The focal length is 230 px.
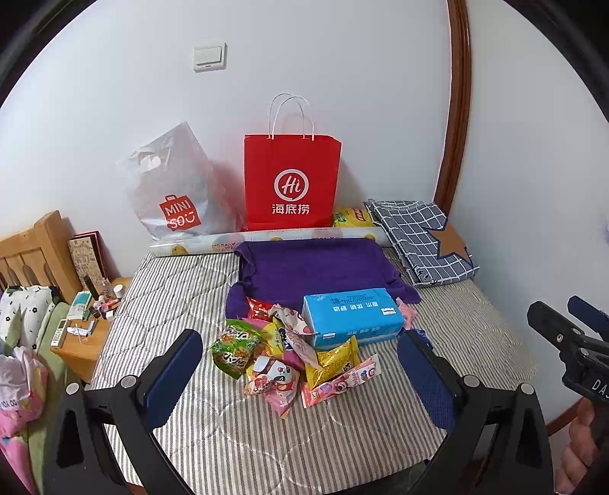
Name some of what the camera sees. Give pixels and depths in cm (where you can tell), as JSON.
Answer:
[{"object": "purple cloth", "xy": [316, 270], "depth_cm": 53.1}, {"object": "wooden nightstand", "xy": [82, 343]}, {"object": "red paper bag", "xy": [292, 182], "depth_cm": 54.9}, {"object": "blue tissue box", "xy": [352, 316], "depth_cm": 35.0}, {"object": "rolled sheet", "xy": [263, 235], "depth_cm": 55.9}, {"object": "striped mattress", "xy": [266, 437], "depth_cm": 24.1}]

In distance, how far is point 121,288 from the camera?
1.879 feet

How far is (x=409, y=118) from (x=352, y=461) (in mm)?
860

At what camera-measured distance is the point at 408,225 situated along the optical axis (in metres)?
0.64

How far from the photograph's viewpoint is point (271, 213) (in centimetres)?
59.2

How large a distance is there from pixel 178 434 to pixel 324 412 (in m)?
0.21

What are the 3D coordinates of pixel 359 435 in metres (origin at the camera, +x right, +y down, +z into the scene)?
(0.080, 0.230, 0.247)

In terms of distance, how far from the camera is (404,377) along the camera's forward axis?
32.0cm

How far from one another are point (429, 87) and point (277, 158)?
1.931 ft

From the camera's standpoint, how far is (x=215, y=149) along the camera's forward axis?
0.56m

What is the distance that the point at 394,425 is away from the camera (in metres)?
0.26

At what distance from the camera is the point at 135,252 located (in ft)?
2.25

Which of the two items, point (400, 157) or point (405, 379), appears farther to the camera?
point (400, 157)

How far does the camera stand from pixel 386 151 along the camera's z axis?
64.7cm

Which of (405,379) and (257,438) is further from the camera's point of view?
(405,379)

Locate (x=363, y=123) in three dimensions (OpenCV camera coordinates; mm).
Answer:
(187, -421, 586)

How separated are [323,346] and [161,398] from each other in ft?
0.98

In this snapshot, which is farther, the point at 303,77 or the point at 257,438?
the point at 303,77
